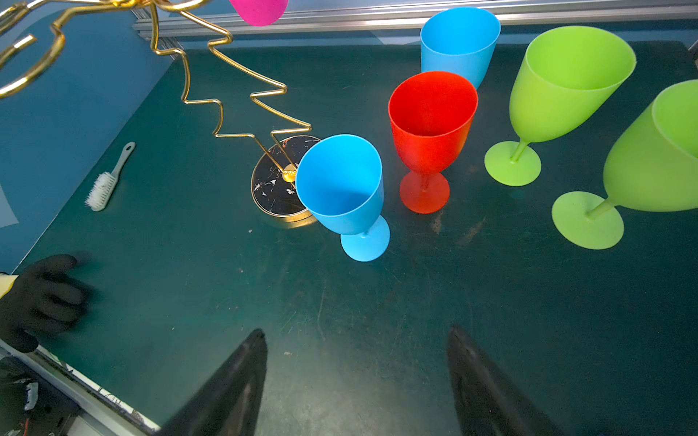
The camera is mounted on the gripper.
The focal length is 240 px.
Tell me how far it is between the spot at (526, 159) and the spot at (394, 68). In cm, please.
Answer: About 30.2cm.
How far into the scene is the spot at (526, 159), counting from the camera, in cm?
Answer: About 36.4cm.
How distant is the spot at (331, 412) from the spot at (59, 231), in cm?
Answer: About 67.1cm.
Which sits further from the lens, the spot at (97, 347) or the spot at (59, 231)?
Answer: The spot at (59, 231).
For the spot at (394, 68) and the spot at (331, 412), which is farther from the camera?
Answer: The spot at (394, 68).
